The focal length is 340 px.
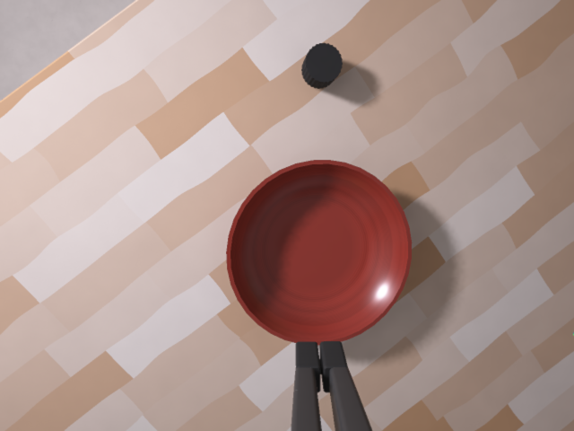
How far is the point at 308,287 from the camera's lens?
0.276 m

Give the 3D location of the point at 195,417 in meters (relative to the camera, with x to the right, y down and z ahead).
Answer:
(-0.076, 0.167, 0.281)

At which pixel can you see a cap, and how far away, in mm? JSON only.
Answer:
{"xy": [321, 65], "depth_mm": 243}

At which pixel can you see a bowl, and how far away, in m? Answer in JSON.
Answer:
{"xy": [318, 251], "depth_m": 0.273}

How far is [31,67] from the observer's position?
1076mm

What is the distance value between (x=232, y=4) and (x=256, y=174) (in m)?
0.125

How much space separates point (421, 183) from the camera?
0.922ft

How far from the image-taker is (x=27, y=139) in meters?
0.243

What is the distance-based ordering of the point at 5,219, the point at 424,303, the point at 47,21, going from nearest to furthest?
the point at 5,219
the point at 424,303
the point at 47,21

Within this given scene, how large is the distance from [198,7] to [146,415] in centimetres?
31.9

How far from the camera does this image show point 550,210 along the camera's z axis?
0.297 metres

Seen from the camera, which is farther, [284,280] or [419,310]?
[419,310]

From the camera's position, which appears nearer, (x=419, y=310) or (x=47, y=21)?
(x=419, y=310)

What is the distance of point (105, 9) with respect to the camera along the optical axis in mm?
1082

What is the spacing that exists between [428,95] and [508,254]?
15.6cm

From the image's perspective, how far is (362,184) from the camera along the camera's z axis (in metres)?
0.255

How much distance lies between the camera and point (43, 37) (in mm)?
1070

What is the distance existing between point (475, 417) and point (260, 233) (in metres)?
0.264

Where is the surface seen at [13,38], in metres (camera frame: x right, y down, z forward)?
(-0.854, -0.554, 1.061)
